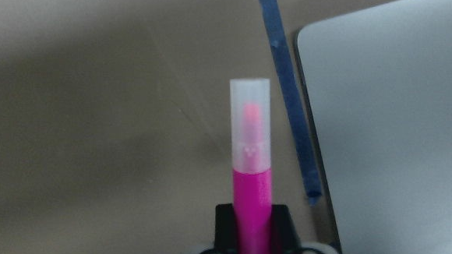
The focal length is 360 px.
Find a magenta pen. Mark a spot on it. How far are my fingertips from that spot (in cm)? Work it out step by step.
Where the fingertips would meet: at (251, 226), depth: about 16.0 cm
Magenta pen: at (249, 93), depth: about 14.1 cm
Forward = object depth - fingertip depth = 14.1 - 16.0 = -1.9 cm
Right of the fingertips: about -0.2 cm
Down from the fingertips: about -5.9 cm
Total distance = sqrt(forward^2 + right^2 + down^2) = sqrt((-1.9)^2 + (-0.2)^2 + (-5.9)^2) = 6.2 cm
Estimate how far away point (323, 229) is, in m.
0.228
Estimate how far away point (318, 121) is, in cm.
21.0
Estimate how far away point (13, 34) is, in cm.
19.2
